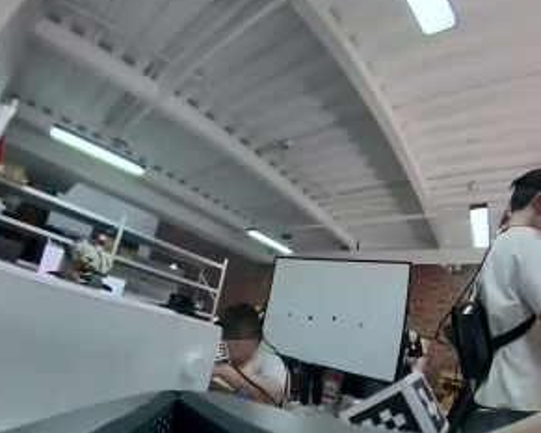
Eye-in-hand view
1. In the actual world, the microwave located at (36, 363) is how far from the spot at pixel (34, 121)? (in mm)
about 3798 millimetres
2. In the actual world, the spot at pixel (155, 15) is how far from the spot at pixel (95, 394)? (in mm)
about 2336 millimetres
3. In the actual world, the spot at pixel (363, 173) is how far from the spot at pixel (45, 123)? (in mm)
about 3960 millimetres
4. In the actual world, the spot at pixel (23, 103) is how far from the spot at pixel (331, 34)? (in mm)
about 3471 millimetres
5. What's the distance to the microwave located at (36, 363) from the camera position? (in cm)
about 23.0 centimetres
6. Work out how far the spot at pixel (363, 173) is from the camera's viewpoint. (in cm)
about 342.9 centimetres
